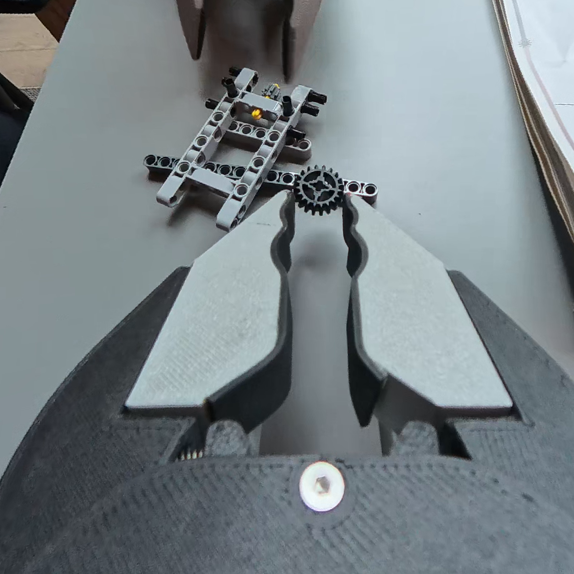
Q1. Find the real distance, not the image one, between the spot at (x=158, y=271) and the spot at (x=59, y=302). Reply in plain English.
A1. That's roughly 47 mm.

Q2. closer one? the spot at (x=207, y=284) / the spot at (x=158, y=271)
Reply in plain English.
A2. The spot at (x=207, y=284) is closer.

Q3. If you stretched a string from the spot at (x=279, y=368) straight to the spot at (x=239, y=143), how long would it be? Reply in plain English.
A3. Roughly 151 mm in a straight line.

